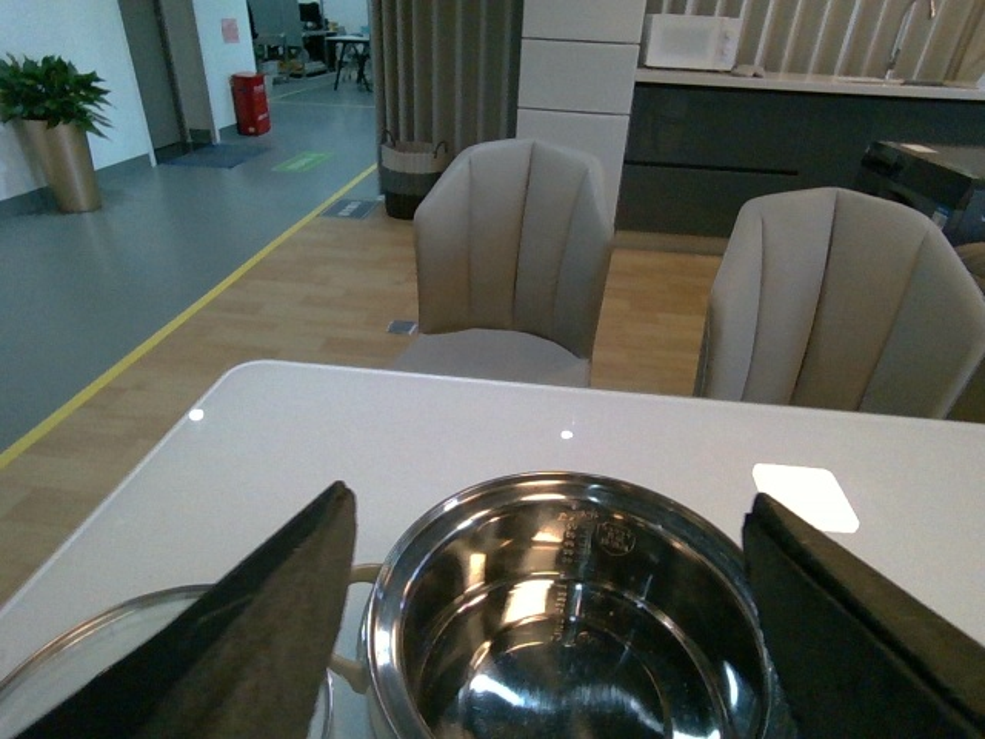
Operator: For the pot at x=551, y=604, give the up-or-down offset from the gripper's boresight in the wrist image. (Unit: centimeters)
Robot: Jog 28.9 cm down.
Operator: How far must you still advance to be level with the pot at x=551, y=604 in centimeters?
Robot: Roughly 22.1 cm ahead of the tips.
Operator: Where does the pot at x=551, y=604 sit laterally compared with the fingertips in centimeters?
Robot: Should be 3.5 cm to the right.
